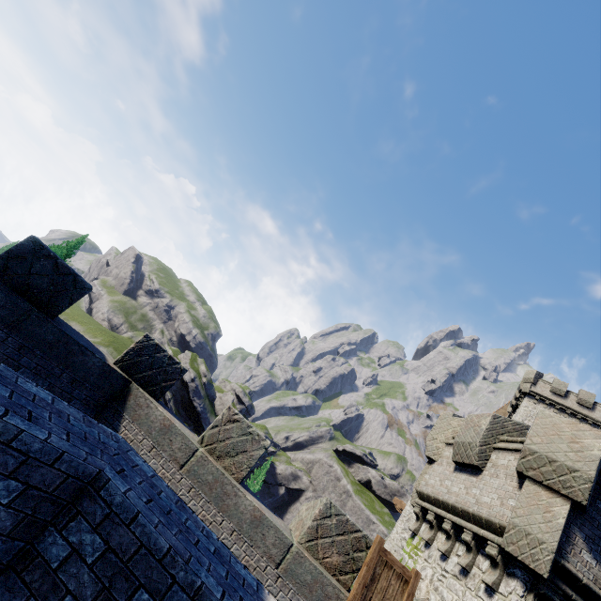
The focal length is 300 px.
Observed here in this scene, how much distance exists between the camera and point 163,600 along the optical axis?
8.31 ft

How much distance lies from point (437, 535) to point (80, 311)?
7569 centimetres

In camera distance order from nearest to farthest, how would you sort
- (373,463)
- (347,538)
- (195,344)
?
(347,538) < (373,463) < (195,344)

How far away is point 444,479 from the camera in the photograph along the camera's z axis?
10641mm

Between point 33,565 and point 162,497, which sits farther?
point 162,497

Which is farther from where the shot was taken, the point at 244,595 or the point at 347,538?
the point at 347,538

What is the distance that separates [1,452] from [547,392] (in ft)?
158

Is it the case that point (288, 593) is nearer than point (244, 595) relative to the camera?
No

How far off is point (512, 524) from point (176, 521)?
26.6 ft

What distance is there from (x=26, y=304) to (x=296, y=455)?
2946 inches

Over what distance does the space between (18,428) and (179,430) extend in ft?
15.0

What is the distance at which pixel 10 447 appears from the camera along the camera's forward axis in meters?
2.39

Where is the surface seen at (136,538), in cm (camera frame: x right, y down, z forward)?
(-146, 212, 267)

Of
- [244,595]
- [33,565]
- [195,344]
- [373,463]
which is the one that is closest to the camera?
[33,565]

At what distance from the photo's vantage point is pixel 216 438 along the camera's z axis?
271 inches

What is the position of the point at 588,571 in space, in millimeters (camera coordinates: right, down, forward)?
(6301, 5931, 6578)

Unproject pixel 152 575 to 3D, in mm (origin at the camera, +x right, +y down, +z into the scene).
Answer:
(-1274, 2365, 2588)

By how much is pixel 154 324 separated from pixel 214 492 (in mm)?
81442

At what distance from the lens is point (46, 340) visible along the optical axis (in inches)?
226

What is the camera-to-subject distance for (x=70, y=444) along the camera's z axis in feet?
8.96

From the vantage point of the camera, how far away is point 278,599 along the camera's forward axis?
5.68 meters

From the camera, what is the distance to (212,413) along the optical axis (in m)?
58.1

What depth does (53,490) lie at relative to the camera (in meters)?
2.62
